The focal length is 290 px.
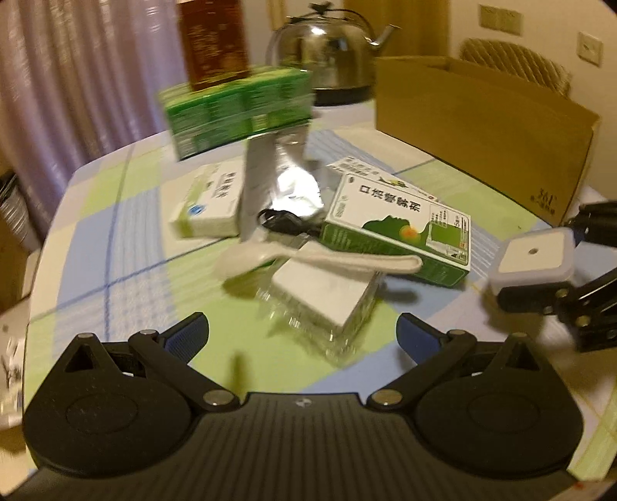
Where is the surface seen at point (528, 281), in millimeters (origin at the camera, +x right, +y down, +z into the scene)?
(138, 21, 137)

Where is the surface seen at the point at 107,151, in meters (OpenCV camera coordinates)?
(-0.947, -0.465, 1.101)

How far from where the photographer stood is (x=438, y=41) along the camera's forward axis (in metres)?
0.778

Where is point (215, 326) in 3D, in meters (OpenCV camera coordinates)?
(-0.067, 0.059, 0.206)

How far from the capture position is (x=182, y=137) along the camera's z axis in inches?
15.93

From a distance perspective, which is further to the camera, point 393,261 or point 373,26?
point 373,26

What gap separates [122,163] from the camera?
0.462 meters

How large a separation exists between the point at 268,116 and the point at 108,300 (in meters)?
0.384

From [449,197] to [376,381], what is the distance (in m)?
0.234

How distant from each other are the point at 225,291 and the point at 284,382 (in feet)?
0.310

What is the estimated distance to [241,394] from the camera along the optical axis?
0.542ft

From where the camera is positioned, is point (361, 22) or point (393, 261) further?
point (361, 22)

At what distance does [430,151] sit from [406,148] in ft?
0.123

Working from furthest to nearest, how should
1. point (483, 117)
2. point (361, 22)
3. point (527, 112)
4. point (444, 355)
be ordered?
point (361, 22), point (483, 117), point (527, 112), point (444, 355)

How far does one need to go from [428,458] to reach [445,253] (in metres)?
0.174

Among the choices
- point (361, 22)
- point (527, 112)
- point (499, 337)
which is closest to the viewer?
point (499, 337)

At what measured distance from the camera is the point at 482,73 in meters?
0.392

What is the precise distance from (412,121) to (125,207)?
0.431 meters

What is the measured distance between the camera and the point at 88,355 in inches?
2.81

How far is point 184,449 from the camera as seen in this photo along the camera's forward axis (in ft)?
0.139

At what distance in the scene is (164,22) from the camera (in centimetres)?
91.4

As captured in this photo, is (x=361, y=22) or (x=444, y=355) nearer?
(x=444, y=355)

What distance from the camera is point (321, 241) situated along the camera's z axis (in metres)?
0.214
